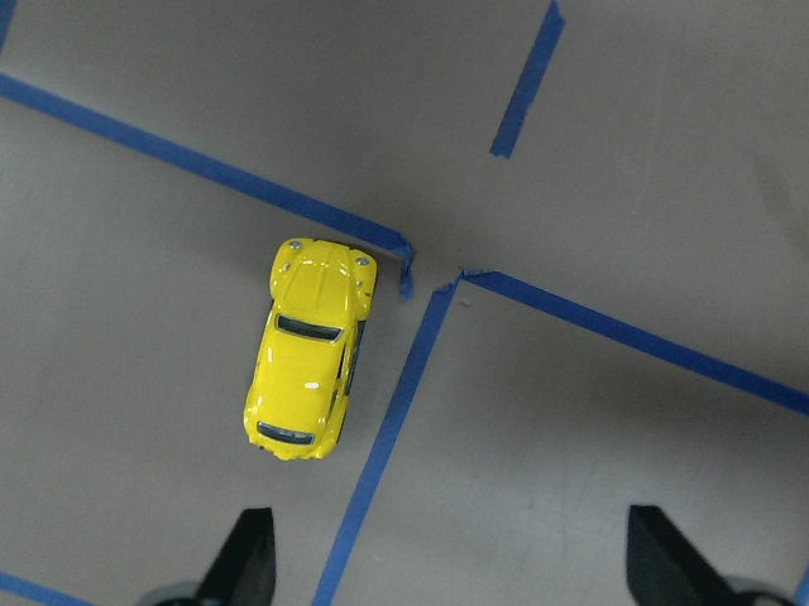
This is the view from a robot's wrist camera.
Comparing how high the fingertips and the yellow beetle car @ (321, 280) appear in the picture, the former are lower.
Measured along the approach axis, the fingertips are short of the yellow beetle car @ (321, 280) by 7.7 centimetres.
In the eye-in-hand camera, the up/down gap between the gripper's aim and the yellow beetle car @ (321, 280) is 6.0 centimetres up.
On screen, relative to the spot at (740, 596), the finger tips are higher.
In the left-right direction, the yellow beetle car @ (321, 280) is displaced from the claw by 4.6 centimetres to the left.
